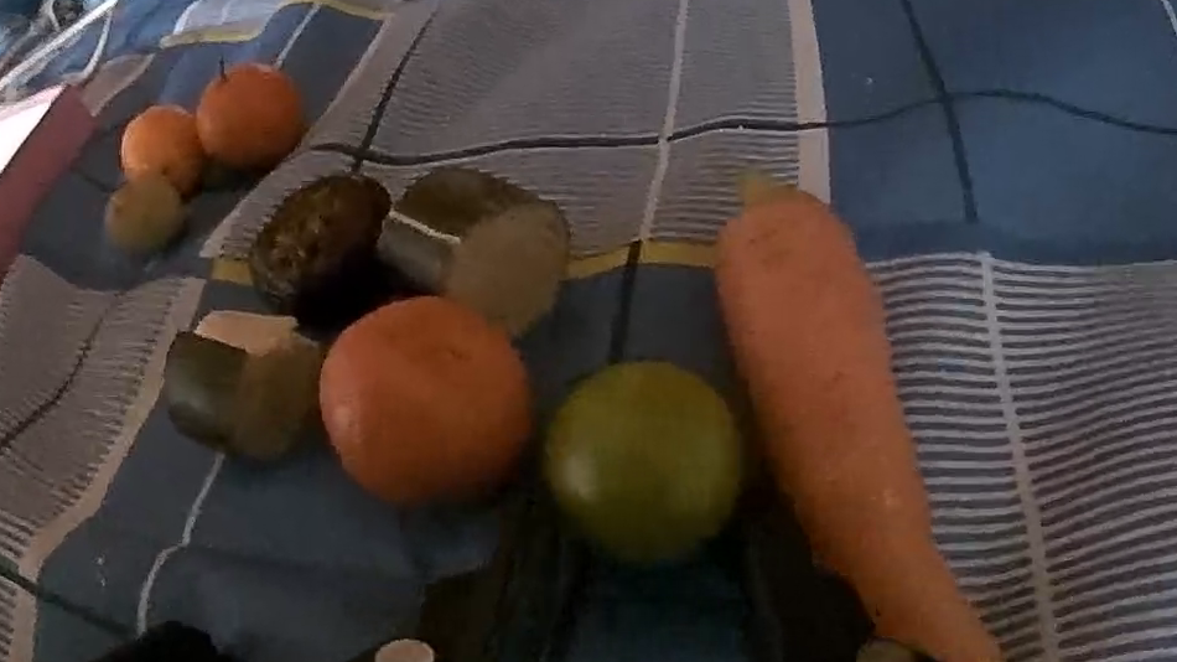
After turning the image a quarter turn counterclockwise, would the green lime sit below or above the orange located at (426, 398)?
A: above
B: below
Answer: A
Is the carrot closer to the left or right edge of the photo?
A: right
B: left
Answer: A
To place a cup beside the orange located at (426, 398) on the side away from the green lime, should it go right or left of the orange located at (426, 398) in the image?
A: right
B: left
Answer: B
